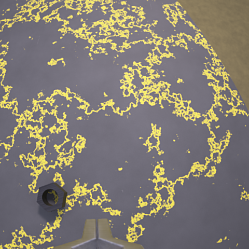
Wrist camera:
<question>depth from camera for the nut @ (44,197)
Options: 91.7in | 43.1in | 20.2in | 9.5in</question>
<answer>9.5in</answer>
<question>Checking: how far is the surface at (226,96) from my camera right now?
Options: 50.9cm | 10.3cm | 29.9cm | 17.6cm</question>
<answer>29.9cm</answer>
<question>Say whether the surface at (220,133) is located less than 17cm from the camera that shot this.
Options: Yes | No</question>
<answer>No</answer>
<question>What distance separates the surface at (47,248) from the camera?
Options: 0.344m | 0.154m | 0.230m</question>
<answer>0.230m</answer>
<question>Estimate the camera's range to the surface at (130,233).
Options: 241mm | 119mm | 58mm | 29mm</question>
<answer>241mm</answer>
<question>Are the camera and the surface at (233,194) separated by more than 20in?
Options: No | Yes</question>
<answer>No</answer>
